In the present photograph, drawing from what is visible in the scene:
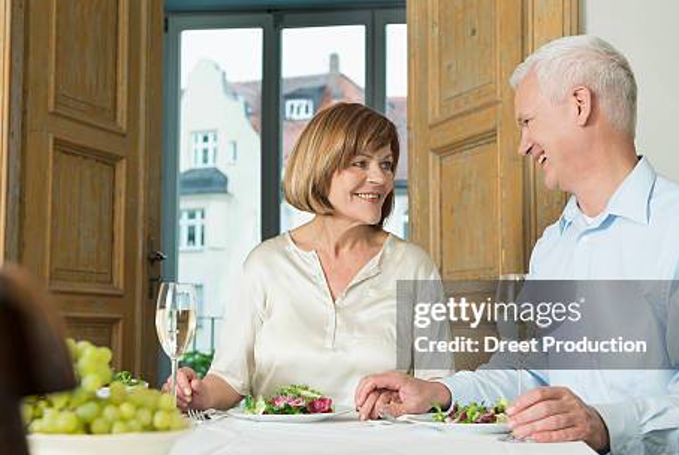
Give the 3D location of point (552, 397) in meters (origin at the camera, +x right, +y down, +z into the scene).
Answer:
(0.29, 0.23, 1.45)

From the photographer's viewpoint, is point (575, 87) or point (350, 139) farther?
point (350, 139)

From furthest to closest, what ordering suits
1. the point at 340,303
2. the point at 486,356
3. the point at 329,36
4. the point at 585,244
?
the point at 329,36, the point at 486,356, the point at 340,303, the point at 585,244

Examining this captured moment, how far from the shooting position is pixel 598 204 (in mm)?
1988

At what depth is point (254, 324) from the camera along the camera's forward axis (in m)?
2.31

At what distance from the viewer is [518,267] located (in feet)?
10.1

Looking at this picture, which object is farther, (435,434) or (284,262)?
(284,262)

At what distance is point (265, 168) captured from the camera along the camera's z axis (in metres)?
6.33

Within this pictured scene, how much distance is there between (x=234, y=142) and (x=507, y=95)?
3.56m

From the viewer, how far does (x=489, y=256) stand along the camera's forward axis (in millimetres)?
3204

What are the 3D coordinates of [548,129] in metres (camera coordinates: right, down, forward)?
(0.40, -0.19, 2.03)

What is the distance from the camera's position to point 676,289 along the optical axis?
174cm

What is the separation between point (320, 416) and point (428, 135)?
1.98 metres

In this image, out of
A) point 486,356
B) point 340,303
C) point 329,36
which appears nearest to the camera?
point 340,303

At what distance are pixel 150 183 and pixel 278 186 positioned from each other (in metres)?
2.47

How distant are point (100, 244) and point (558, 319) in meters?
2.07

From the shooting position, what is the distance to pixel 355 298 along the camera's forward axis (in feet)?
7.66

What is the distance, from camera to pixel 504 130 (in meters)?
3.13

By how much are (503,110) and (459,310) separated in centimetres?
65

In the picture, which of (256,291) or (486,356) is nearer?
(256,291)

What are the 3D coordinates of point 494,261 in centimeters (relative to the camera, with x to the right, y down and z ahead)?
(47, 10, 318)

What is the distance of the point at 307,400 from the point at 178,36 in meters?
5.08

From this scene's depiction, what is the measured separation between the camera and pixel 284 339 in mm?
2255
